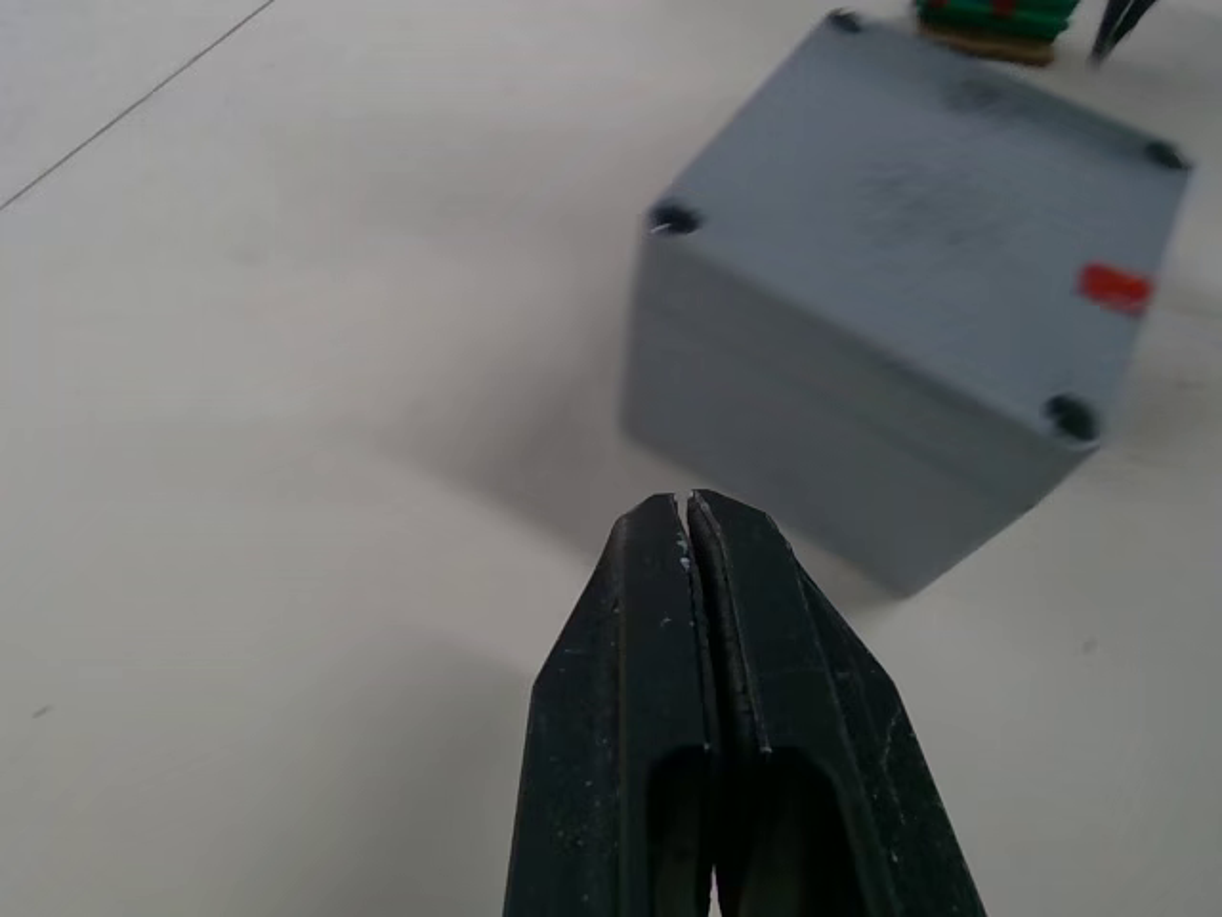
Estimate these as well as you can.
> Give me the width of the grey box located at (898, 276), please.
6.9 centimeters
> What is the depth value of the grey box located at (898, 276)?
11.0 centimeters
